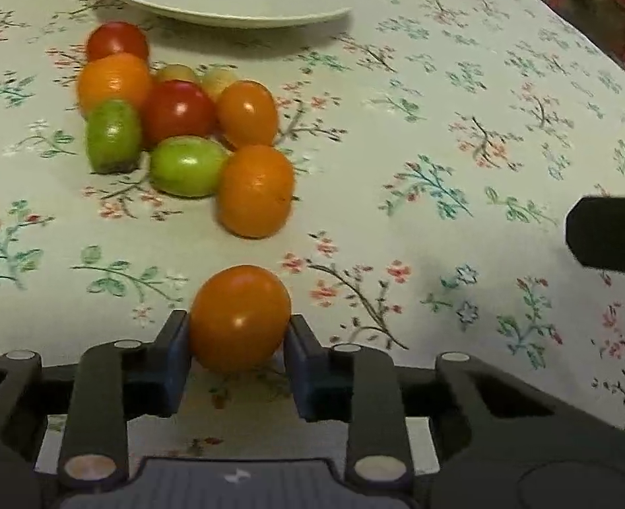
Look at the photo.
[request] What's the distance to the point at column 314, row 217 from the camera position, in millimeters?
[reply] 219 mm
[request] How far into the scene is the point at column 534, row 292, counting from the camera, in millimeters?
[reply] 210 mm
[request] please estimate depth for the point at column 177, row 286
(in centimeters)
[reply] 18.4 cm
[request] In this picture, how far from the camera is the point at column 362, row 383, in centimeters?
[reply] 9.3 cm
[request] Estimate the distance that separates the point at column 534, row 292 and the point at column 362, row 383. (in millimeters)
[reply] 149 mm
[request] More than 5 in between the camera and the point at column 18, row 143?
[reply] Yes
